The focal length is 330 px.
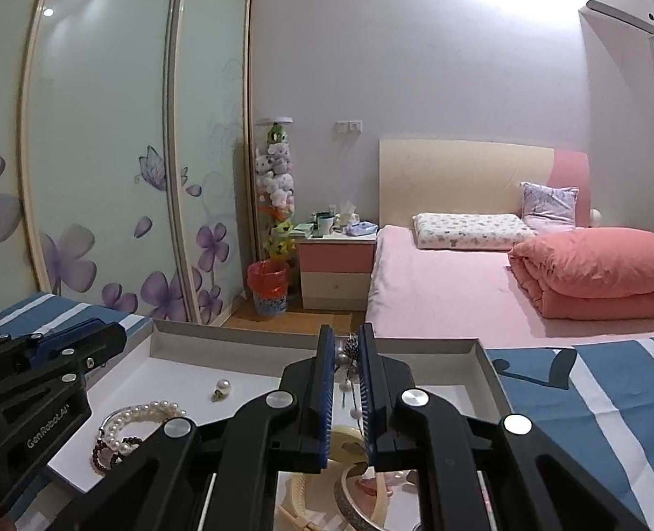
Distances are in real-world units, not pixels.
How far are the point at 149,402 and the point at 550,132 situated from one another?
237.4 cm

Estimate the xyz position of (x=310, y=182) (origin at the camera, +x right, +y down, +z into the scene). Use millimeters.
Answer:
(-108, -538, 2119)

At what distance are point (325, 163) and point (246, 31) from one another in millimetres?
1132

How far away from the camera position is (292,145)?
2.074 meters

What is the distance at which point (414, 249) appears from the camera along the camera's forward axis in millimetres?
1592

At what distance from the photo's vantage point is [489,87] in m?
1.701

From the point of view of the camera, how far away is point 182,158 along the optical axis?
4.679ft

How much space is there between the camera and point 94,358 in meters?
0.132

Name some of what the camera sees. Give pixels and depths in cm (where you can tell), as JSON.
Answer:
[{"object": "dangling beaded earring", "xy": [350, 356], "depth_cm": 12.4}, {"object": "cream bangle", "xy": [315, 521]}, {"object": "silver bangle", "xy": [374, 515]}, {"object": "pearl bracelet", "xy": [142, 413]}, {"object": "loose pearl earring", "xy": [222, 389], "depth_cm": 25.9}]

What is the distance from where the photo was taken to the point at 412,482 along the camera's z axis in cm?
16.4

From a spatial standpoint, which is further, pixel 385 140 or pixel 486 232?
pixel 385 140

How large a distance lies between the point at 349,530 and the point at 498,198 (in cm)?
206.5

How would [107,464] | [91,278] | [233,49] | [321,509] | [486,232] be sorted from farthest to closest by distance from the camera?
[233,49]
[486,232]
[91,278]
[107,464]
[321,509]

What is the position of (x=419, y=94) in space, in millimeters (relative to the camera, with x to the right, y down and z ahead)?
(563, -1060, 1819)

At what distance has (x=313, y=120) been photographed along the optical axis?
2.000 metres

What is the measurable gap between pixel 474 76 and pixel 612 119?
1.123 m

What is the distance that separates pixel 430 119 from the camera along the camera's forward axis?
72.84 inches

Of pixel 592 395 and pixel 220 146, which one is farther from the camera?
pixel 220 146
